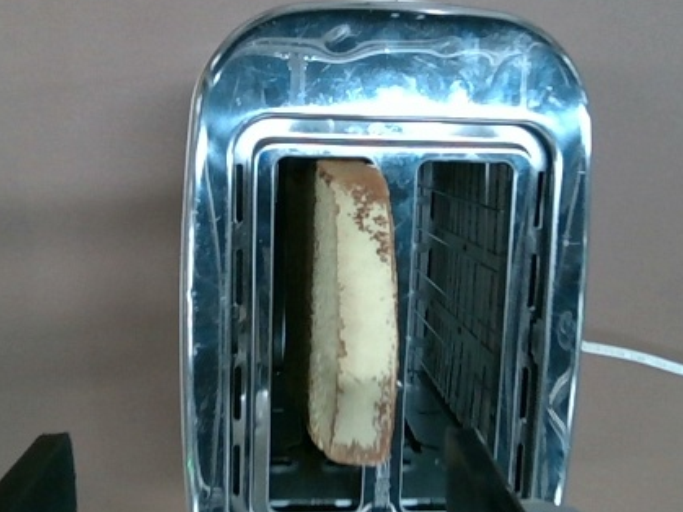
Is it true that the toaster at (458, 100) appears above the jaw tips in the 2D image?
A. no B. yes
B. yes
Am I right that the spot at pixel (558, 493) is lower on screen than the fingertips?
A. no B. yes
B. yes
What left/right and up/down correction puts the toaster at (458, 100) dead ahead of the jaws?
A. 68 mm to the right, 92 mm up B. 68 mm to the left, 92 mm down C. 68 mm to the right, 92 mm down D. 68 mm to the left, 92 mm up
A. 68 mm to the right, 92 mm up
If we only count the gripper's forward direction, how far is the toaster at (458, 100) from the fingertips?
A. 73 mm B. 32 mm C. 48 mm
A. 73 mm
